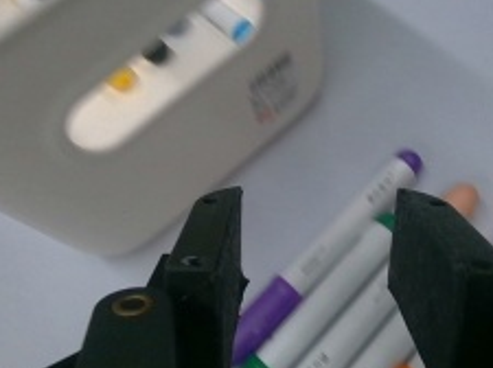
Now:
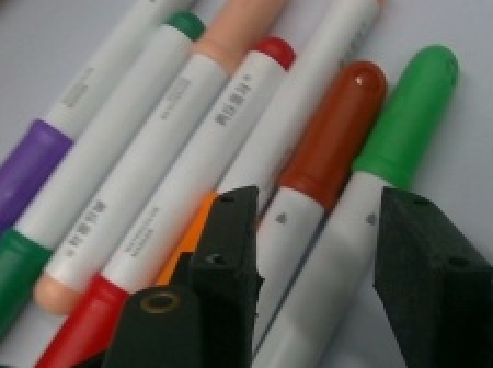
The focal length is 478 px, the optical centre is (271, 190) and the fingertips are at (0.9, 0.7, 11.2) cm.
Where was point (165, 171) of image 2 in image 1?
[369, 340]
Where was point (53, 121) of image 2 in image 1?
[290, 280]
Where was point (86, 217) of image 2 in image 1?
[312, 363]
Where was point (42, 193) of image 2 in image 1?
[277, 333]
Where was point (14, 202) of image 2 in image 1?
[256, 335]
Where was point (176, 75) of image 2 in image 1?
[382, 265]
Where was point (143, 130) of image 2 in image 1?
[355, 303]
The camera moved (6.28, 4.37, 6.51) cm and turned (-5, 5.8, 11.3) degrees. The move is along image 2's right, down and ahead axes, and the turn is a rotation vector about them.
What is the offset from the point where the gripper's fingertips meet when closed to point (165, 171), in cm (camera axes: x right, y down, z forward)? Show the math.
In image 1: (369, 340)
Lens distortion: small
Without the rotation = (369, 340) rotated by (5, -5.8, -11.3) degrees = (340, 277)
Shift in x = 340 - 165 = 175 px
Pixels from centre = 340 - 271 = 69 px
Depth = (focal length * move right - pixels from centre * move ahead) / shift = (478 * 6.28 - 69 * 6.51) / 175 = (3001.84 - 449.19) / 175 = 2552.65 / 175 = 14.6 cm
Right of the camera = (x - centre x) * depth / focal length = (165 - 271) * 14.6 / 478 = -3.2 cm
Down from the camera = (y - centre y) * depth / focal length = (171 - 190) * 14.6 / 478 = -0.6 cm
Offset = (right, down, depth) - fingertips = (-3.2, -0.6, 14.6) - (0.9, 0.7, 11.2) = (-4.1, -1.3, 3.4) cm
If I closed now, would that point be between the fingertips? no
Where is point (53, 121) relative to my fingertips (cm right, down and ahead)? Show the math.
In image 1: (290, 280)
Lens distortion: small
Without the rotation = (290, 280) rotated by (5, -5.8, -11.3) degrees = (255, 237)
Shift in x = 255 - 53 = 202 px
Pixels from centre = 255 - 271 = -16 px
Depth = (focal length * move right - pixels from centre * move ahead) / shift = (478 * 6.28 - (-16) * 6.51) / 202 = (3001.84 - (-104.16)) / 202 = 3106 / 202 = 15.4 cm
Right of the camera = (x - centre x) * depth / focal length = (53 - 271) * 15.4 / 478 = -7.0 cm
Down from the camera = (y - centre y) * depth / focal length = (121 - 190) * 15.4 / 478 = -2.2 cm
Offset = (right, down, depth) - fingertips = (-7.0, -2.2, 15.4) - (0.9, 0.7, 11.2) = (-7.9, -2.9, 4.2) cm
If I closed now, would that point be between the fingertips? no
